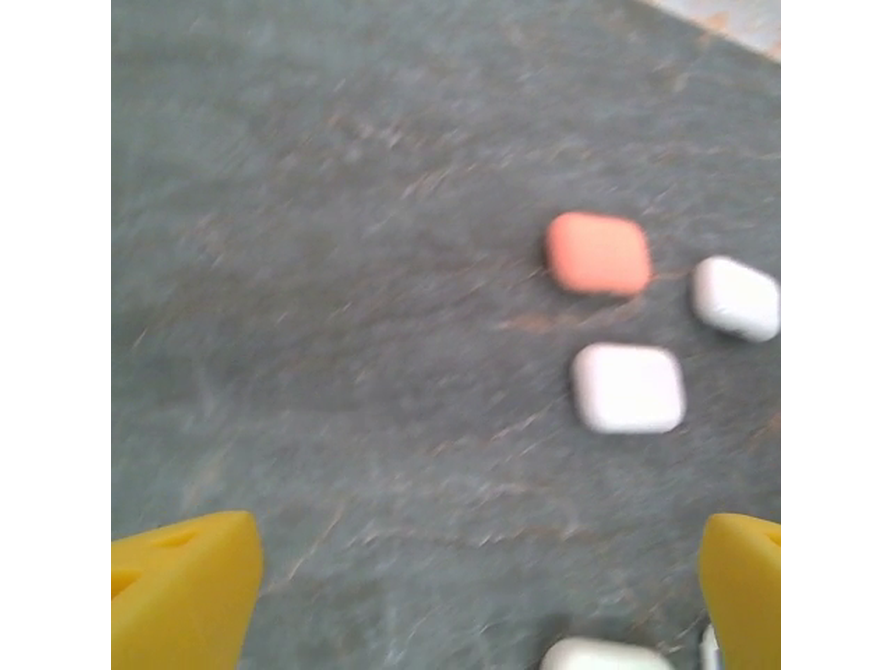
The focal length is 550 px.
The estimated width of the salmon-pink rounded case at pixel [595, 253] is 4.4 cm.
